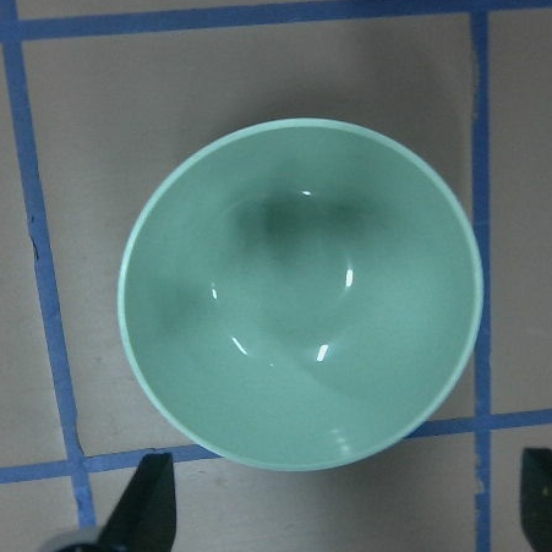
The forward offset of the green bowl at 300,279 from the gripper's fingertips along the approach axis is 15.1 centimeters.
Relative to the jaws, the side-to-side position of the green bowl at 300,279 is 1.3 centimeters left.
